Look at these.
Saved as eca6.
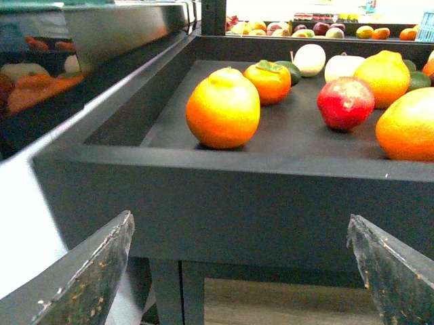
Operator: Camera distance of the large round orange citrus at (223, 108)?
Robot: approximately 280 mm
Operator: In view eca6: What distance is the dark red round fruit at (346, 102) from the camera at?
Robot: approximately 350 mm
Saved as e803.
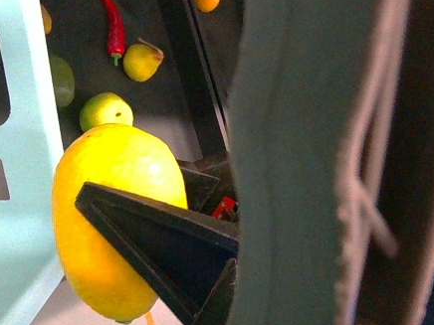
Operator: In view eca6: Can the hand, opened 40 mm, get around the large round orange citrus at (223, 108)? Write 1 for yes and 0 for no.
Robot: 0
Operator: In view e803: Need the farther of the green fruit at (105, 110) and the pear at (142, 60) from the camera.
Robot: the pear
